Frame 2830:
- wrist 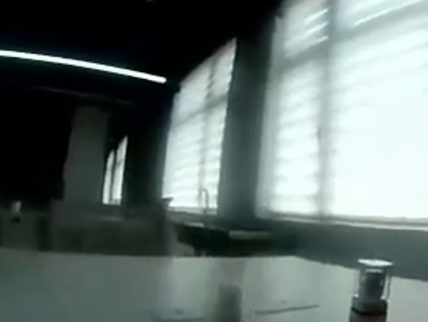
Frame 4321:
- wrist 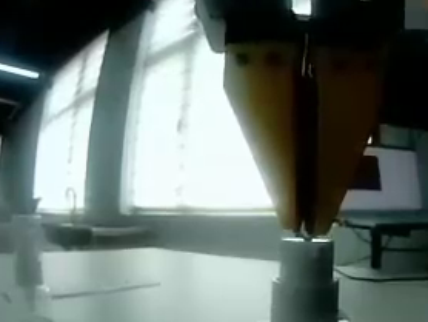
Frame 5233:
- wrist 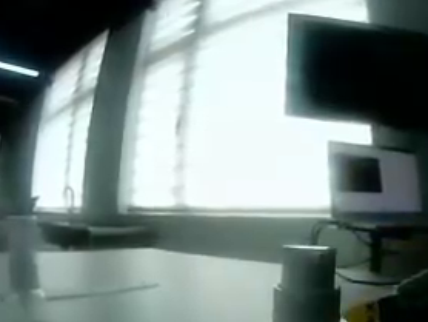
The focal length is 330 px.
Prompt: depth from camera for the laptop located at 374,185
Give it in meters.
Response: 0.92 m.

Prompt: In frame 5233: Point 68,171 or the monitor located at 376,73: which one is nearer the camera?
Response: The monitor located at 376,73.

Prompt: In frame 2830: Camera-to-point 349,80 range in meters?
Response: 1.63 m.

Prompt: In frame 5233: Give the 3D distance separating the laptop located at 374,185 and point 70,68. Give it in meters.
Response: 3.77 m.

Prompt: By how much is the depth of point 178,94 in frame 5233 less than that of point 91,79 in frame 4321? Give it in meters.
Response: 1.00 m.

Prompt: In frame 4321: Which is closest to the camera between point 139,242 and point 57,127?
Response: Point 139,242.

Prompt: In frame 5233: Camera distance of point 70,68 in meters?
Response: 3.63 m.

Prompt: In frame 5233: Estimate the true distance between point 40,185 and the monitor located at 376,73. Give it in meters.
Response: 3.67 m.

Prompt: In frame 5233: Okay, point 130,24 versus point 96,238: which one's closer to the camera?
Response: Point 96,238.

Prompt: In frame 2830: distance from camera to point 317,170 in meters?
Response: 1.75 m.

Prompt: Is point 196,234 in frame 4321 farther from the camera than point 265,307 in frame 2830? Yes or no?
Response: Yes.

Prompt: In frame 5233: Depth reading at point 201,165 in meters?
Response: 1.85 m.

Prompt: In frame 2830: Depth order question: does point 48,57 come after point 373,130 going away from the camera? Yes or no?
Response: Yes.

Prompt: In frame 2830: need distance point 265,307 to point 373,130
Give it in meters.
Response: 1.22 m.

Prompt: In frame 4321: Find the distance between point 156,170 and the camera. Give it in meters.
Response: 2.10 m.

